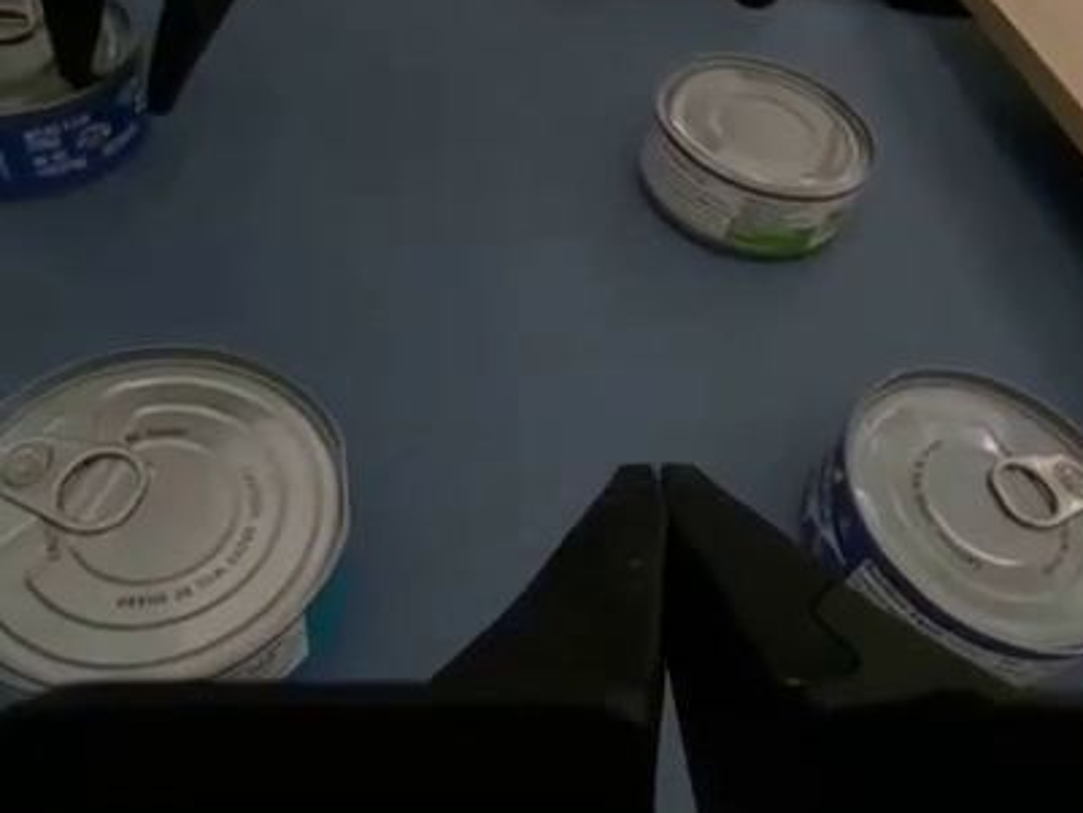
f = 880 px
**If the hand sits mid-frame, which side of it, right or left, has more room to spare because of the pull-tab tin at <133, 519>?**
Right

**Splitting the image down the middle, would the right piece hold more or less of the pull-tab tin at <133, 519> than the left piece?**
Less

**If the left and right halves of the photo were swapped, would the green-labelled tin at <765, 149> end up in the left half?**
Yes

